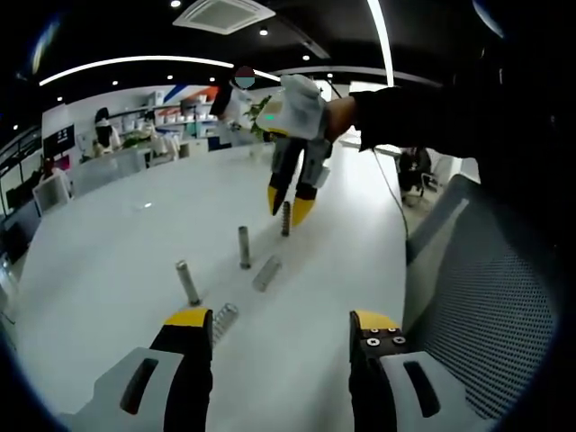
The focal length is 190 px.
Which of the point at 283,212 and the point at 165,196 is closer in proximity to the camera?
the point at 283,212

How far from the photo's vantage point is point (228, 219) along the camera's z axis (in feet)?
1.19

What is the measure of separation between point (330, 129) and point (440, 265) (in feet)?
0.81

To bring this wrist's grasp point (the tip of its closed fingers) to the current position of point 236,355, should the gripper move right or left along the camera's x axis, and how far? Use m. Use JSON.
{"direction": "left", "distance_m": 0.049}

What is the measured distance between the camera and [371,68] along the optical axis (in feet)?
9.92

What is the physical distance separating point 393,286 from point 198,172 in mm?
767

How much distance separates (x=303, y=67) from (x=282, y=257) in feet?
17.69

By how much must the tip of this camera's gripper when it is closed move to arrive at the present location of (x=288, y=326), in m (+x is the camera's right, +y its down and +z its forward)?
(-0.002, 0.044, 0.056)

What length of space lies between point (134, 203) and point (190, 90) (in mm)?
5126

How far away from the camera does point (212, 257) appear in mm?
258

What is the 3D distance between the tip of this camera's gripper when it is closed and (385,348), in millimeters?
66

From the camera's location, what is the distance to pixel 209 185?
549 mm

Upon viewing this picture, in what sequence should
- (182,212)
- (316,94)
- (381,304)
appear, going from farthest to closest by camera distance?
1. (182,212)
2. (381,304)
3. (316,94)

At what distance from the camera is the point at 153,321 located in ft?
0.49

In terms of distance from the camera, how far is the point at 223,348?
0.14 metres

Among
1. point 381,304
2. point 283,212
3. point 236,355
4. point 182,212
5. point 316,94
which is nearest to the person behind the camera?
point 236,355

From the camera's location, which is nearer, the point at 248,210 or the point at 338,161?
the point at 248,210

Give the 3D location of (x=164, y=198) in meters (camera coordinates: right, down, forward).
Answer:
(-0.342, -0.069, 0.454)

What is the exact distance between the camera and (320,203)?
449 millimetres

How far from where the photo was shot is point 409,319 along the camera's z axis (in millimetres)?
189

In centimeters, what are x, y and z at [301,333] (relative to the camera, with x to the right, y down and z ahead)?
(1.5, 10.7, 16.4)

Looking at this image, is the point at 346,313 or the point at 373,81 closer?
the point at 346,313

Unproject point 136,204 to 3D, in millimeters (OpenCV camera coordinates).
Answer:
(-425, -52, 417)

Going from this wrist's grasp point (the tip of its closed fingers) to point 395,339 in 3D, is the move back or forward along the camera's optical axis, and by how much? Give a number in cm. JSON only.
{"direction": "back", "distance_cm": 4.8}

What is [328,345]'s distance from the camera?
152mm

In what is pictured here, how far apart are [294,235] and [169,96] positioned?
17.419 feet

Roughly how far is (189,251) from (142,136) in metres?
3.30
